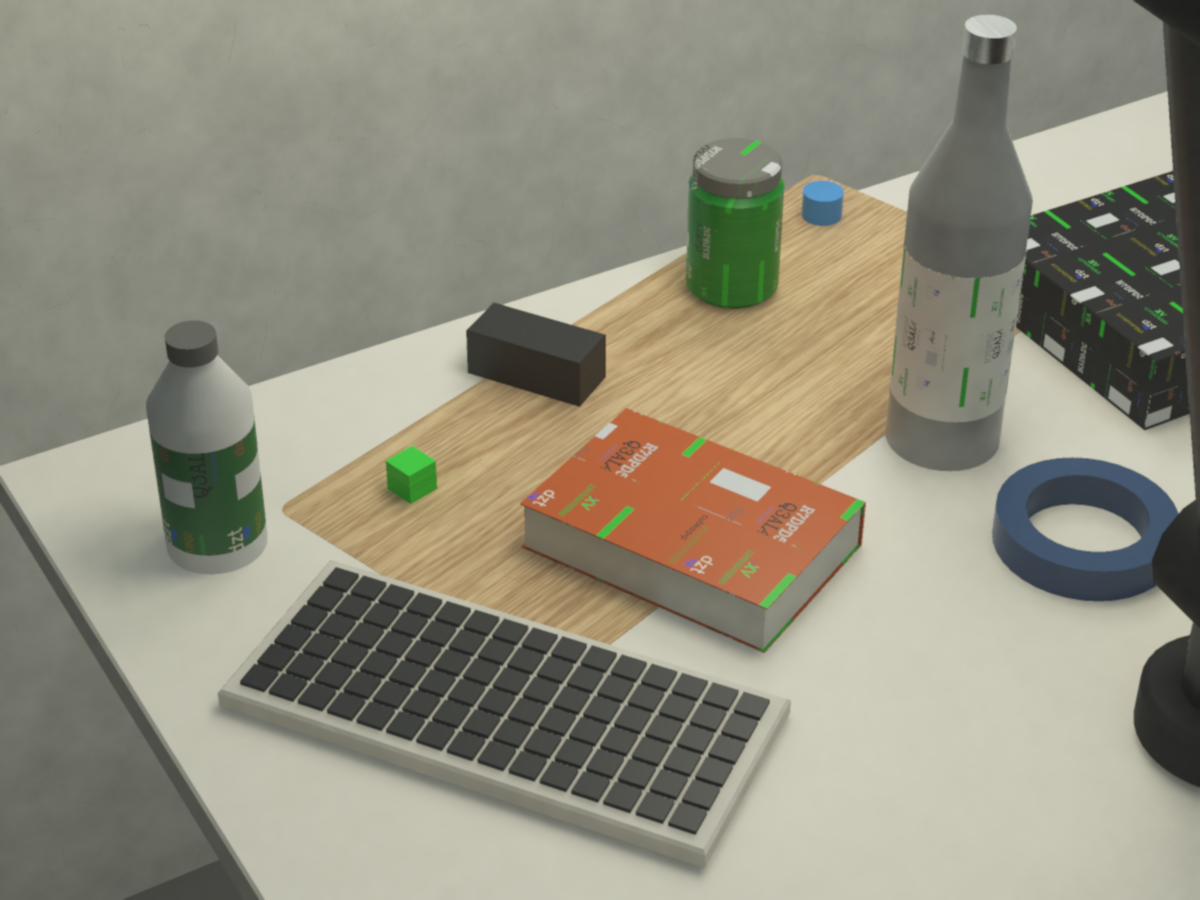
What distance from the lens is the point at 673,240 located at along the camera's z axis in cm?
212.7

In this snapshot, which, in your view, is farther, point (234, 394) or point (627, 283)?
point (627, 283)

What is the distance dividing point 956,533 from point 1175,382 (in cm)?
19.9

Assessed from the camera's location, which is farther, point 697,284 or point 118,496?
point 697,284

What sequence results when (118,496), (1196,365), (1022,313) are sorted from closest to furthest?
(1196,365) → (118,496) → (1022,313)

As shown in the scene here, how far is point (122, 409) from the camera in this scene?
1.899 m

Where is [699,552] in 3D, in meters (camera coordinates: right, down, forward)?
(0.060, 0.062, 1.352)

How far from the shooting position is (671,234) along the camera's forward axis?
6.961ft

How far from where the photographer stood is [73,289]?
1811 millimetres

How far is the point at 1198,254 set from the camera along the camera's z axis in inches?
40.77

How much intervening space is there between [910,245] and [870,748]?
32.5cm

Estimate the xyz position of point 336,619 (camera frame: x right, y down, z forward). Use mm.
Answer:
(-156, 100, 1331)

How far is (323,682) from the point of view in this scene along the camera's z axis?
4.229 ft

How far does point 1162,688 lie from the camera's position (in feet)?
4.134

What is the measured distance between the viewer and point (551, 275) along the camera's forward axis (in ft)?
6.792

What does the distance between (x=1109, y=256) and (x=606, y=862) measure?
2.049 ft

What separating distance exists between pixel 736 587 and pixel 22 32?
72.7 centimetres
